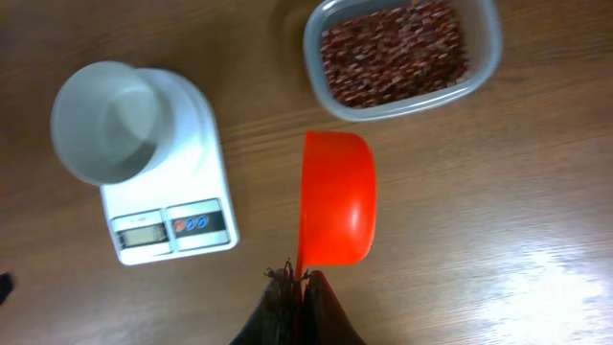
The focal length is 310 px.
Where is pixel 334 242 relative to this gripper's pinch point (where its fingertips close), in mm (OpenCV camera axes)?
(11, -10, 14)

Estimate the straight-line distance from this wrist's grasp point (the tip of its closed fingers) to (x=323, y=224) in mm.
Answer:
22

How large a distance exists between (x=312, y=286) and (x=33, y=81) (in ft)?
1.688

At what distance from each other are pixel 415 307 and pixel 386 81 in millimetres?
246

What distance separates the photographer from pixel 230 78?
0.371m

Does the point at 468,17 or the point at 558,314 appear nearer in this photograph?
the point at 468,17

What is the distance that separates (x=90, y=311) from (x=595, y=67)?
0.653 metres

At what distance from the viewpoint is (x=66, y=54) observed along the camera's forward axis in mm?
404

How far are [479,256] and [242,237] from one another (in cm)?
26.6

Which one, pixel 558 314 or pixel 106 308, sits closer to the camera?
pixel 558 314

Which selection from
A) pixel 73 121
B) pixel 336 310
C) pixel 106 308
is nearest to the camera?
pixel 336 310

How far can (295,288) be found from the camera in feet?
0.271

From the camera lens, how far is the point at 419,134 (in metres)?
0.340

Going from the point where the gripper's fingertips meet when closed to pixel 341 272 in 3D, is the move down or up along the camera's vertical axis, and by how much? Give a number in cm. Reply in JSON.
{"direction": "down", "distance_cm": 8.1}

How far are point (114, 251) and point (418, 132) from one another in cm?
40.1

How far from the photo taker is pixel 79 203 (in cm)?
40.4

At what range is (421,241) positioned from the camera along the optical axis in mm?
342

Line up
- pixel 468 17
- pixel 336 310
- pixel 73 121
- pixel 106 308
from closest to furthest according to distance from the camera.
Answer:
pixel 336 310
pixel 468 17
pixel 73 121
pixel 106 308

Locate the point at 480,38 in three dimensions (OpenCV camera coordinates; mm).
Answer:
(156, -117, 272)

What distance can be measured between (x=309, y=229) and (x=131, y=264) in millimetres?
376

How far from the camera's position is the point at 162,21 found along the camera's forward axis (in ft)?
1.258

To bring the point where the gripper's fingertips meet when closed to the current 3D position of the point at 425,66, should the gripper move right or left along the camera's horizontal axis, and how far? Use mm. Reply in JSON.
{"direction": "right", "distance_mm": 118}

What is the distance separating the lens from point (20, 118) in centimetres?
41.5

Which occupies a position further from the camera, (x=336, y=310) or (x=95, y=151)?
(x=95, y=151)

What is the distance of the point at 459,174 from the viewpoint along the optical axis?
335mm

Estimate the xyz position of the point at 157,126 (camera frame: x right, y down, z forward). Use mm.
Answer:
(-160, -49, 339)

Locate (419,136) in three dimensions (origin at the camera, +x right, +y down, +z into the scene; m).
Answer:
(0.126, -0.039, 0.340)
